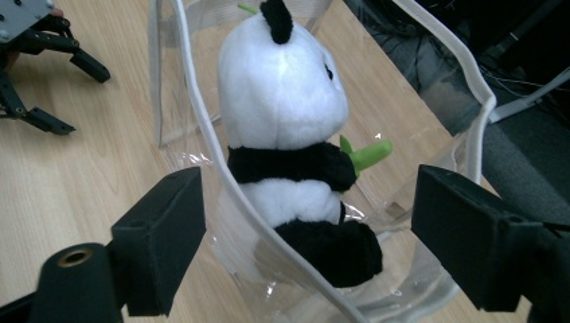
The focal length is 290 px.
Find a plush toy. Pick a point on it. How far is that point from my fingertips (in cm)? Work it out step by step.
Where the fingertips would meet: at (307, 178), depth ≈ 11.2 cm
Plush toy: at (284, 104), depth ≈ 19.2 cm
Ahead = object depth - fingertip depth = 19.2 - 11.2 = 8.0 cm
Right of the fingertips ≈ -0.9 cm
Down from the fingertips ≈ -4.4 cm
Distance = √(ahead² + right² + down²) = √(8.0² + (-0.9)² + (-4.4)²) = 9.2 cm
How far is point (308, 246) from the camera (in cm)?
19.8
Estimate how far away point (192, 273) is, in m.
0.295
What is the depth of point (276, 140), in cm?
20.7
